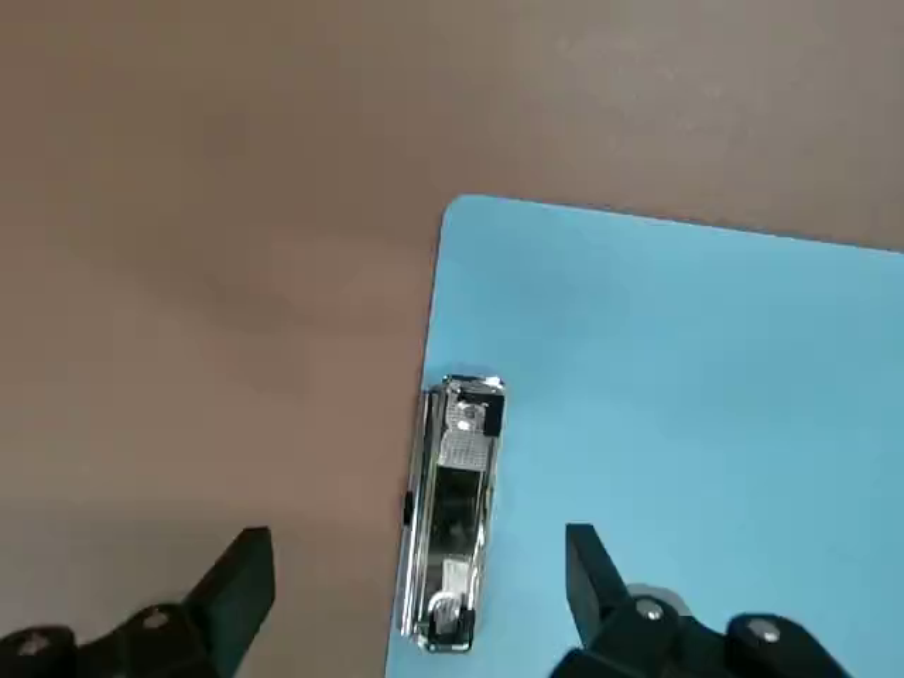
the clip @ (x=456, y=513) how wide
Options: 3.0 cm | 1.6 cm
3.0 cm
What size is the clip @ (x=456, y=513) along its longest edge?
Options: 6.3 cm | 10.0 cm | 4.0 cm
10.0 cm
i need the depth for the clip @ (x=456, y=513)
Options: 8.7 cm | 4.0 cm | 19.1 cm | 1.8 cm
19.1 cm
